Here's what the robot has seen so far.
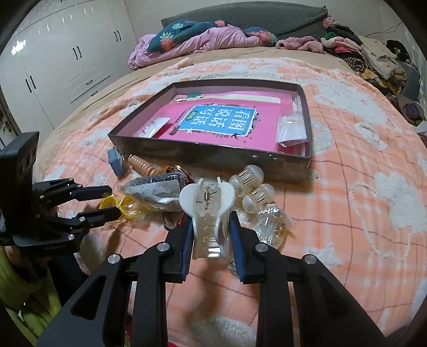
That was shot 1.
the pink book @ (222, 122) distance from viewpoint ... 25.2cm
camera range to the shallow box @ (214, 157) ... 18.0cm
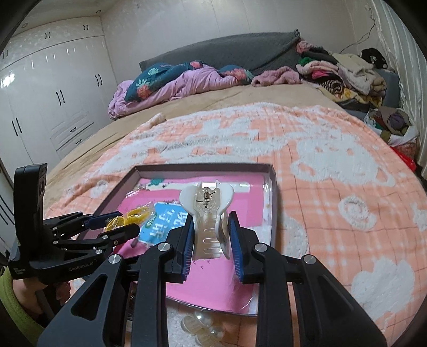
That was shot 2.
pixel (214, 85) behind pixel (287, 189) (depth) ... 101.7cm
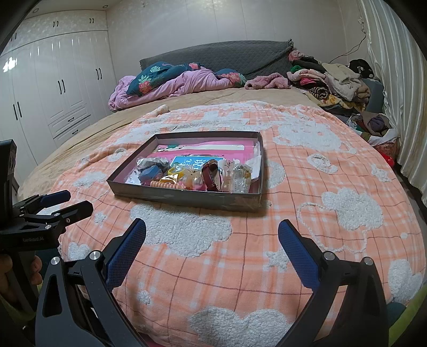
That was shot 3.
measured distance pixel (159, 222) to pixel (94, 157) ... 43.7cm
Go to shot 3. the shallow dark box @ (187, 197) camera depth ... 25.5cm
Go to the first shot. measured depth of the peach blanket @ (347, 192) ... 13.5cm
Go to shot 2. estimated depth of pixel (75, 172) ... 57.8cm
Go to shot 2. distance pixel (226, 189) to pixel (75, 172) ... 80.5cm
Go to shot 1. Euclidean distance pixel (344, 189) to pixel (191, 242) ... 16.9cm
